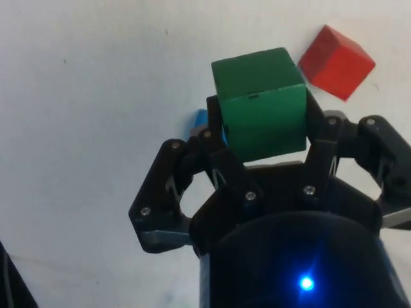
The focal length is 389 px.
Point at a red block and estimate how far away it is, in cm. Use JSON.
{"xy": [336, 63], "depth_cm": 39.4}
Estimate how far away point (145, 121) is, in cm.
47.9
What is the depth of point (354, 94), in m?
0.48
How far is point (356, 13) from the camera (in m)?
0.41
